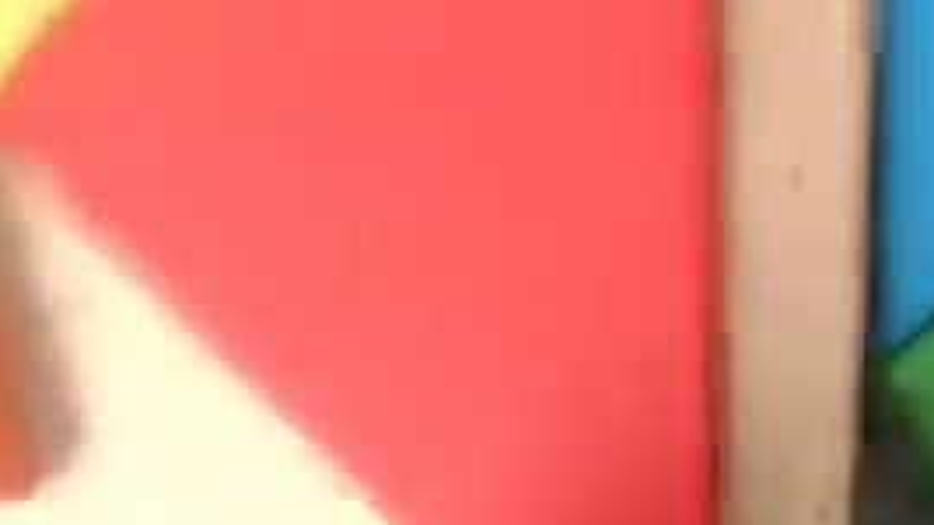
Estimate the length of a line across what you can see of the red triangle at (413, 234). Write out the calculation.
Actual span ≈ 4.5 cm
Edge pixels: (102, 232), (714, 236)
Apparent span = √((714 - 102)² + (236 - 232)²) = 612 px
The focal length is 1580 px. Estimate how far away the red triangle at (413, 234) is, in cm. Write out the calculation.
Distance from the camera = focal length · actual span / apparent span = 1580 · 4.5 / 612 = 11.6 cm
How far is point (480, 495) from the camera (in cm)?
12.0
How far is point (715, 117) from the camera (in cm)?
11.3
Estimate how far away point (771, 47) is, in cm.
11.2
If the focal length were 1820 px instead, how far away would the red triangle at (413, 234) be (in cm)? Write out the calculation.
Distance from the camera = focal length · actual span / apparent span = 1820 · 4.5 / 612 = 13.4 cm
